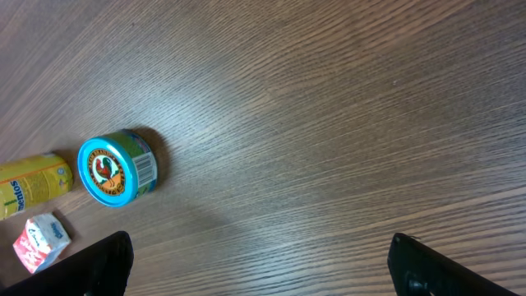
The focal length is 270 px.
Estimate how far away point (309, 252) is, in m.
0.239
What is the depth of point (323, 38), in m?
0.189
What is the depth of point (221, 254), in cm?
27.6
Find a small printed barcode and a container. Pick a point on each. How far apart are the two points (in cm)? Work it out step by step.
Small printed barcode: pixel (145, 160), depth: about 25.7 cm
Container: pixel (116, 160), depth: about 24.7 cm
Offset across the image: about 2.3 cm
Depth offset = 25.7 - 24.7 = 1.0 cm
Total distance = sqrt(offset across the image^2 + depth offset^2) = sqrt(2.3^2 + 1.0^2) = 2.5 cm
